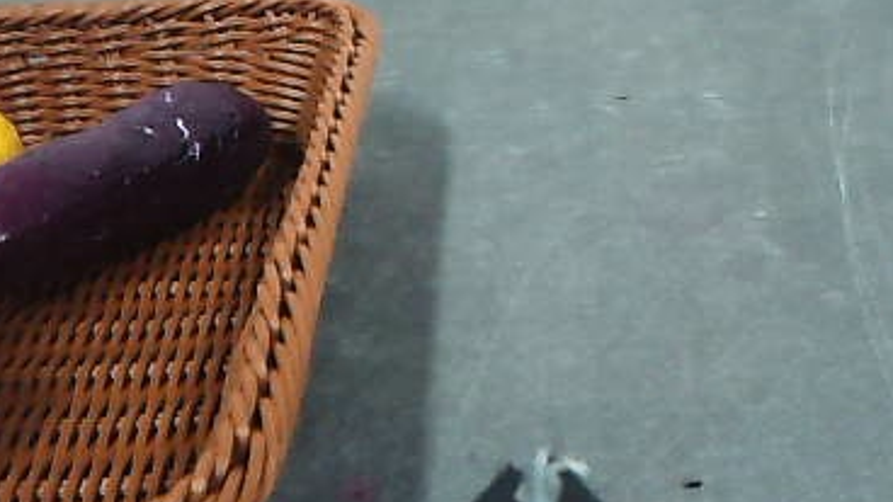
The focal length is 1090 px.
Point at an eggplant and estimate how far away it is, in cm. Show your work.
Position in the image: (95, 195)
Opposite edges: (30, 152), (86, 273)
Apparent size = √((86 − 30)² + (273 − 152)²) = 133 px
Actual size ≈ 3.9 cm
Distance from the camera = focal length × actual size ÷ apparent size = 1090 × 3.9 ÷ 133 = 32.0 cm
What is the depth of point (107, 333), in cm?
33.1
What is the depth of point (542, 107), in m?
0.49
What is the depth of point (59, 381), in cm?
31.2
